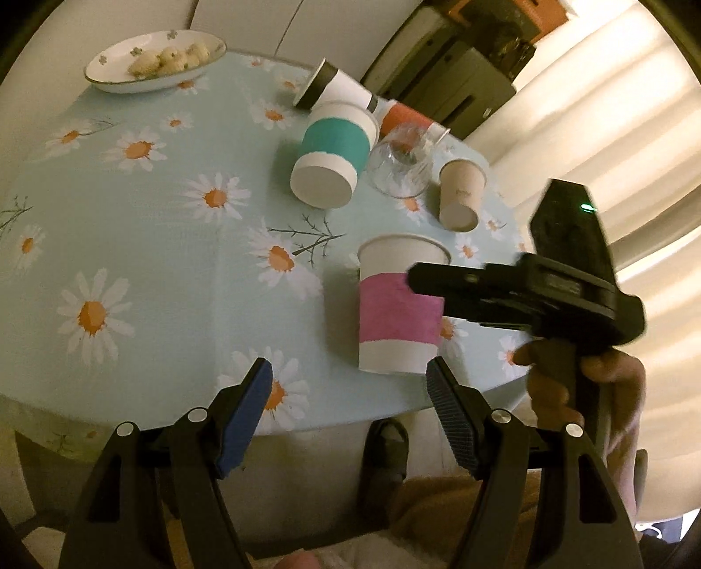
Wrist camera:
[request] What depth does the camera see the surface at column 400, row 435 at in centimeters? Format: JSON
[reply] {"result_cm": 59.3}
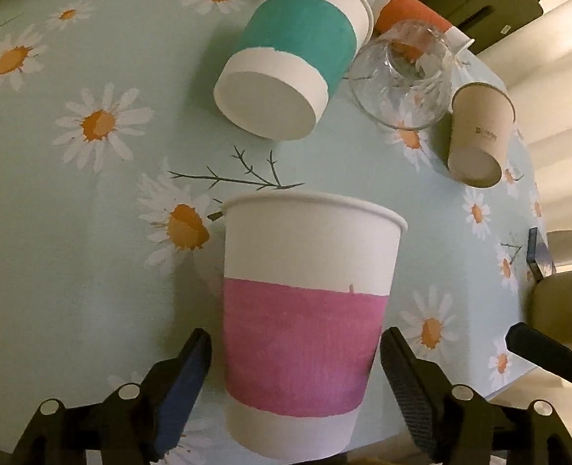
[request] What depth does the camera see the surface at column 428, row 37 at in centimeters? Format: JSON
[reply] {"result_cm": 17.3}
